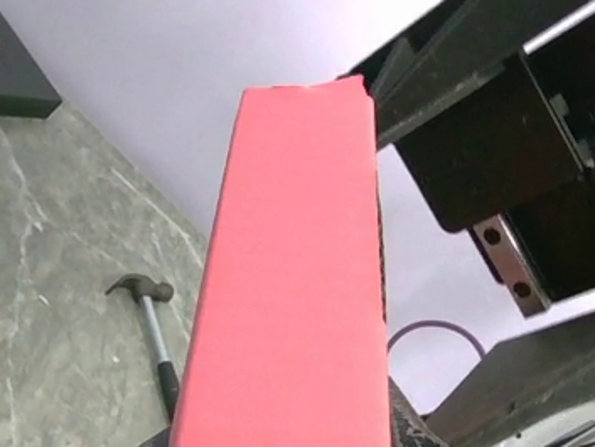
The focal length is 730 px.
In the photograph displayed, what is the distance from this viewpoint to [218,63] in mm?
775

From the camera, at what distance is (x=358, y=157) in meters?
0.121

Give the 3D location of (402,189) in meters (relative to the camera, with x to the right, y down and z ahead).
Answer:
(0.116, -0.036, 0.807)

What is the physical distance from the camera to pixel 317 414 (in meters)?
0.083

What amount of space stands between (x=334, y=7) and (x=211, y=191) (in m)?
0.239

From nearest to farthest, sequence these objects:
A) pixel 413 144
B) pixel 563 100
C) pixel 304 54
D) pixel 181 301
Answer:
pixel 563 100
pixel 413 144
pixel 181 301
pixel 304 54

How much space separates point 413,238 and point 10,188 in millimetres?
434

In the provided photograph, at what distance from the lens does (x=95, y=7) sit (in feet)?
2.517

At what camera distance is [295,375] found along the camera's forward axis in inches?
3.44

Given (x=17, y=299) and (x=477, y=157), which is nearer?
(x=477, y=157)

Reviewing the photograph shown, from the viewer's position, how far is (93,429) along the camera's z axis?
0.485 metres

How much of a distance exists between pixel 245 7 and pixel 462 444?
0.644m

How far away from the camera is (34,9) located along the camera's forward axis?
2.544 feet

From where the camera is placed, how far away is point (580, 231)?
0.220 metres

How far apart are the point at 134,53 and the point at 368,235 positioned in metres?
0.718

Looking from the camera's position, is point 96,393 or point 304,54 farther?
point 304,54

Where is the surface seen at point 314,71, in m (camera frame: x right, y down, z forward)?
(0.019, -0.154, 0.767)
